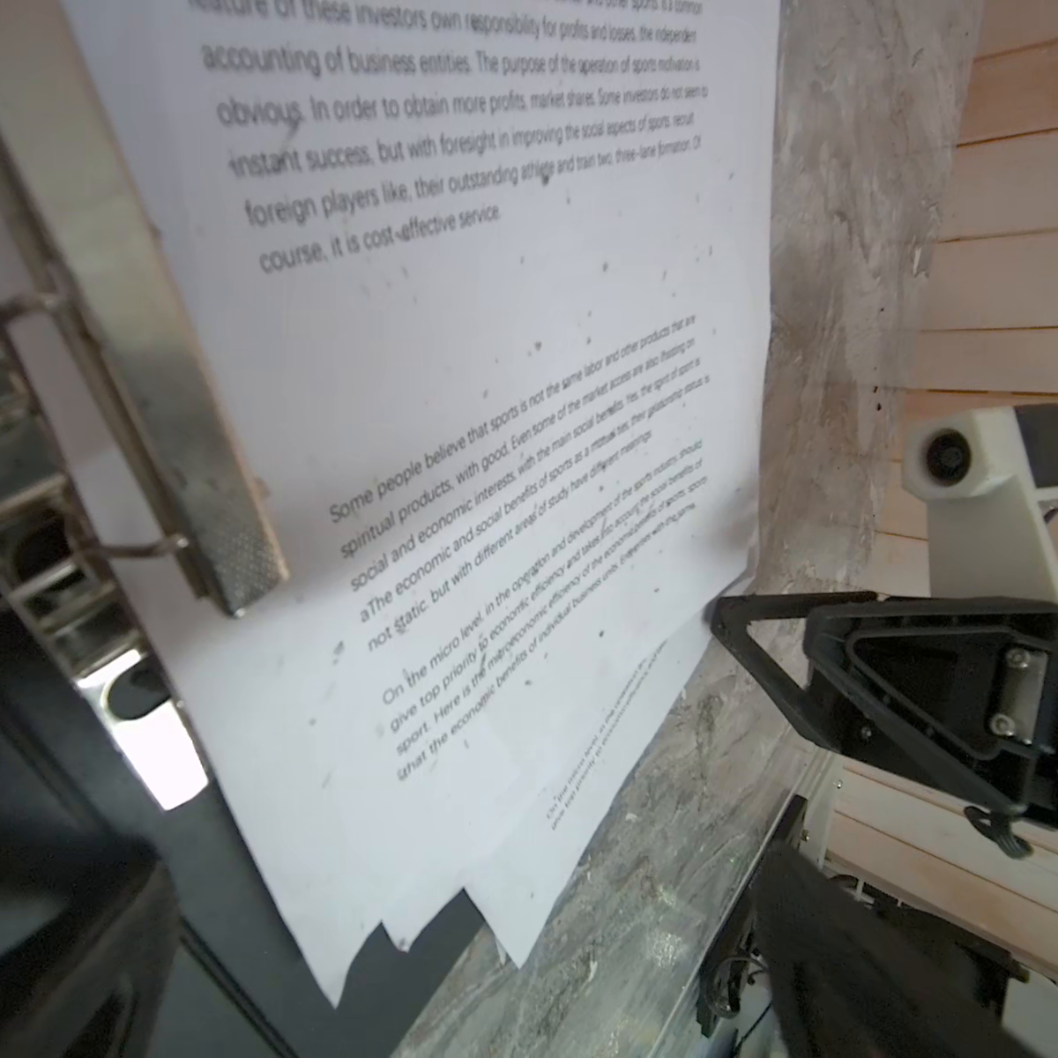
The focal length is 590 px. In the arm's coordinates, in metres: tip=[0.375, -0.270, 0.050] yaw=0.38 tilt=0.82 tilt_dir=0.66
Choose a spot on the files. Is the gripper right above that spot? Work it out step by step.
Files: pixel (459, 460)
Spot straight below the gripper: (329, 784)
Offset right in the picture ≈ 0.035 m
Offset up in the picture ≈ 0.057 m
Picture right, in the arm's axes = (cos(yaw), sin(yaw)) = (cos(0.38), sin(0.38)) = (0.929, 0.371)
Picture up, in the arm's axes = (-sin(yaw), cos(yaw)) = (-0.371, 0.929)
Move = offset right × picture right + offset up × picture up = 0.035 × (0.929, 0.371) + 0.057 × (-0.371, 0.929) = (0.011, 0.066) m
Goal = tip + move = (0.375, -0.270) + (0.011, 0.066) = (0.386, -0.204) m
Distance to move = √(0.011² + 0.066²) = 0.067 m
Lined up (within 0.02 m)? 0.067 ≥ 0.02, so no
